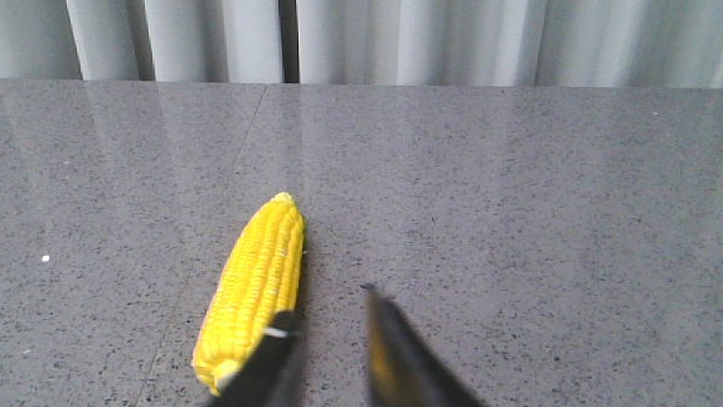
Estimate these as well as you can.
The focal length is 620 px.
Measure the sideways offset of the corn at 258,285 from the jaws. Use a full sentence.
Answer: The sideways correction needed to align the end effector with the corn at 258,285 is 4.2 centimetres to the left.
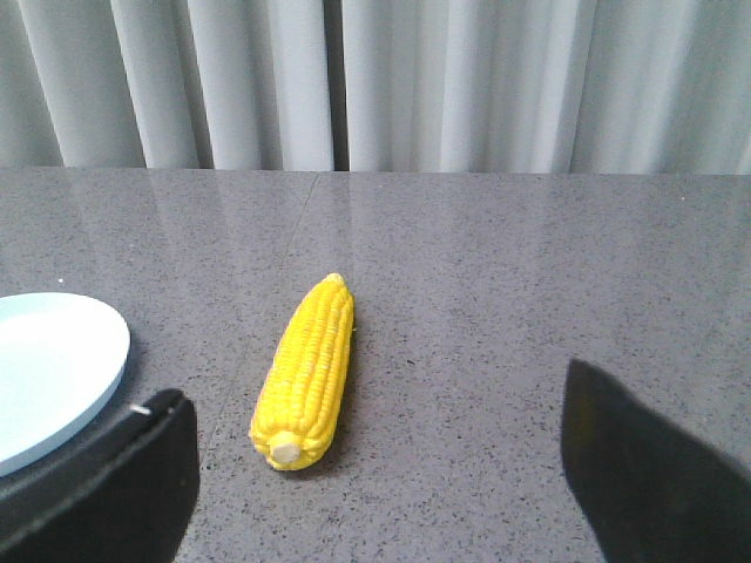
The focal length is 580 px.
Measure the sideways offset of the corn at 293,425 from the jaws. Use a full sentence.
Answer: The sideways correction needed to align the end effector with the corn at 293,425 is 4.6 centimetres to the left.
